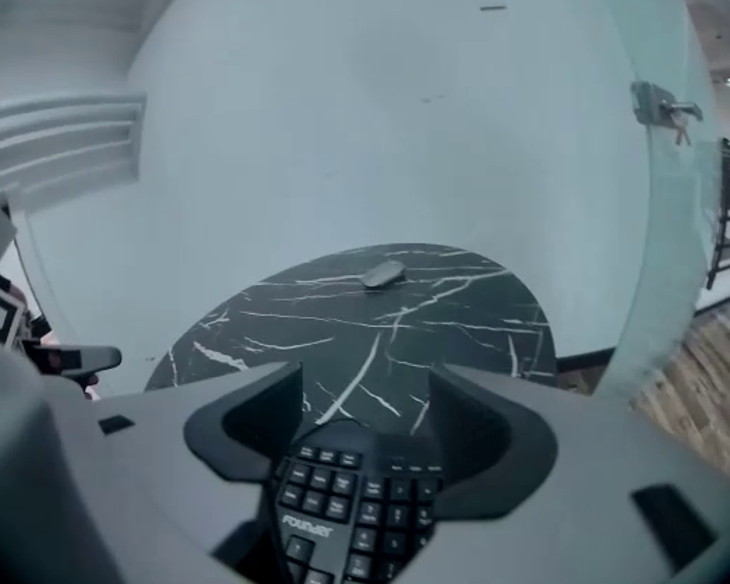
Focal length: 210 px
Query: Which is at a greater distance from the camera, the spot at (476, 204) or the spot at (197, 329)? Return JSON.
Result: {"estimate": "spot at (476, 204)"}
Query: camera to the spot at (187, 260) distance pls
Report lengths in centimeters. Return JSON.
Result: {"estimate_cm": 121.9}
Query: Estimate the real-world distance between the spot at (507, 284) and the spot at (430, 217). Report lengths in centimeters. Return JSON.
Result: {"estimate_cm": 38.1}
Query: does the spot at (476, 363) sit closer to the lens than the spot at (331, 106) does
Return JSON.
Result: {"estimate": true}
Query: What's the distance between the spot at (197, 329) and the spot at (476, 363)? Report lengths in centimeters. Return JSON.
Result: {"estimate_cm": 63.6}
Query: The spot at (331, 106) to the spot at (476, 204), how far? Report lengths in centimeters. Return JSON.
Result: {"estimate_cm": 58.0}
